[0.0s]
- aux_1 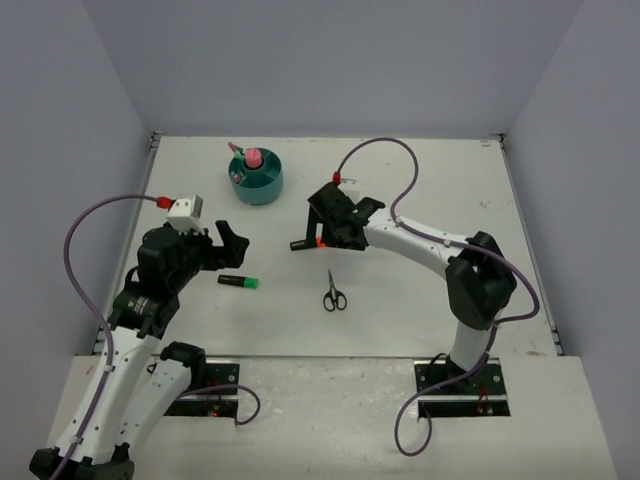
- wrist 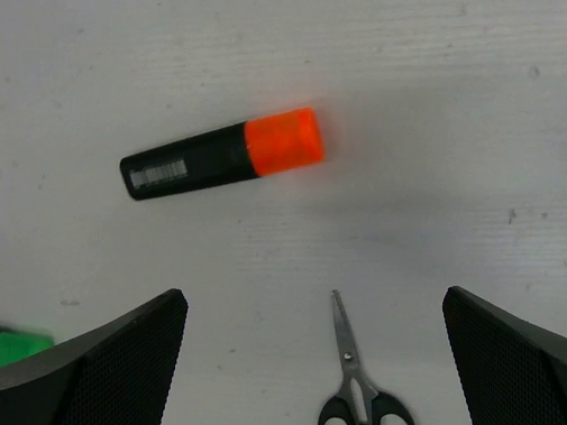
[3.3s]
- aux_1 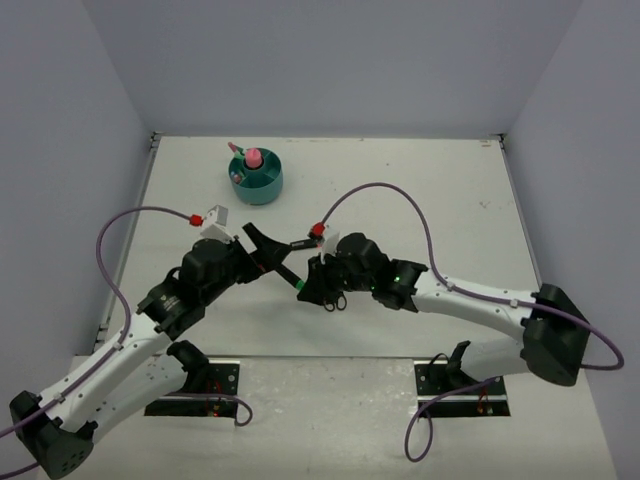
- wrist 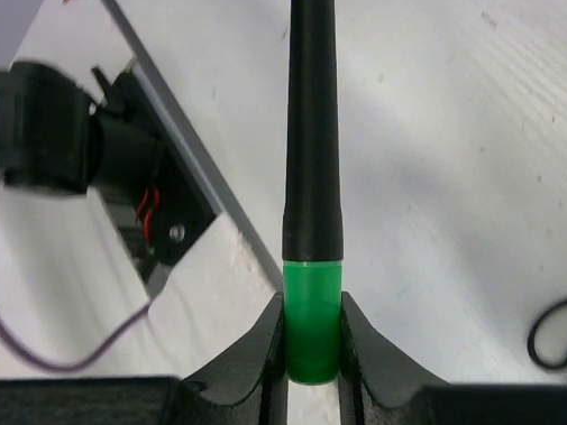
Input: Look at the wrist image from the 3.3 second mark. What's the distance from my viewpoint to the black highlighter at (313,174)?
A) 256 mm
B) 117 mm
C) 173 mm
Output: B
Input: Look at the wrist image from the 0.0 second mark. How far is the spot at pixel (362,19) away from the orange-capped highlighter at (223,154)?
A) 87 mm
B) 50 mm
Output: A
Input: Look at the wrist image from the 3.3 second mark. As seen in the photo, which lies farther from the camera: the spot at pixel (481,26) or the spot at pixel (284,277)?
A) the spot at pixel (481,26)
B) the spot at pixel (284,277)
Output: A
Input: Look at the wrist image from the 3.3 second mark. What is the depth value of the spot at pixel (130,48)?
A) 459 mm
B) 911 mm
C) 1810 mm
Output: A
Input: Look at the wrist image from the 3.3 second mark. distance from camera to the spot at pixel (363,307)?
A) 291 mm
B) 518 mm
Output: A
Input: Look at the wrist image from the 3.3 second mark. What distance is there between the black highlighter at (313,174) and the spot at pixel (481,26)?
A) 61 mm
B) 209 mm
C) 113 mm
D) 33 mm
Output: B
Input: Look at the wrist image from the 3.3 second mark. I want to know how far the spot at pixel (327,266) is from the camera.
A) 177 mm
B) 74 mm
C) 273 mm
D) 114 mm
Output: D
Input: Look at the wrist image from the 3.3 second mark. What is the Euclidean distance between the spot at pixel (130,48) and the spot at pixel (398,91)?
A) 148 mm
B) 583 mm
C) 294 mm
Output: C
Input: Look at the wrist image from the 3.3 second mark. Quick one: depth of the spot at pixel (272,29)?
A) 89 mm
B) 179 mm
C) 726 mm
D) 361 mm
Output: D
